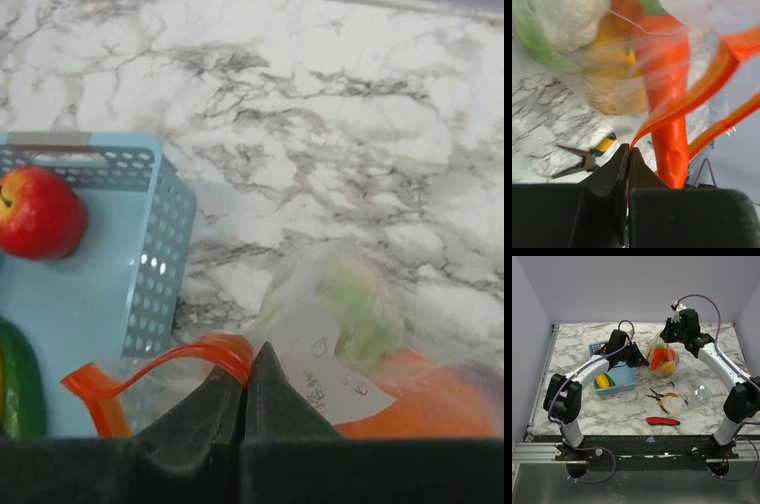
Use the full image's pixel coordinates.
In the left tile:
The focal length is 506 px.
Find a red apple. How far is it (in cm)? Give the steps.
Position in the image: (34, 212)
Edges: (2, 178), (65, 255)
Apparent size = √((65 − 2)² + (255 − 178)²) = 99 px
Actual size ≈ 7.9 cm
Depth = focal length × actual size / apparent size = 506 × 7.9 / 99 = 40.4 cm
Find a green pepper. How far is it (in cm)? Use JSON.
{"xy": [21, 375], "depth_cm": 42.3}
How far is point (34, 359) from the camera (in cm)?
44.2
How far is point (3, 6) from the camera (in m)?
0.56
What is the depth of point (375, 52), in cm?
42.2
